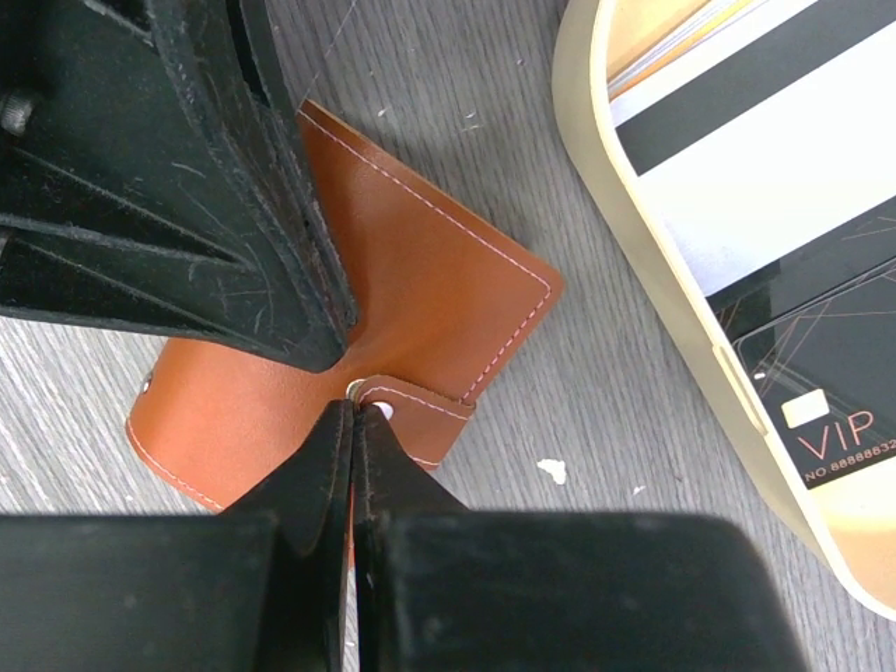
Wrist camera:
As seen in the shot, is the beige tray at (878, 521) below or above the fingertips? below
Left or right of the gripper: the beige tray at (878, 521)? right
